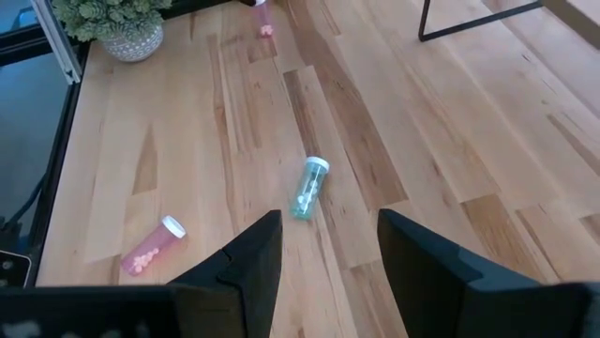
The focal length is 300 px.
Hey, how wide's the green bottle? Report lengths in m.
0.024
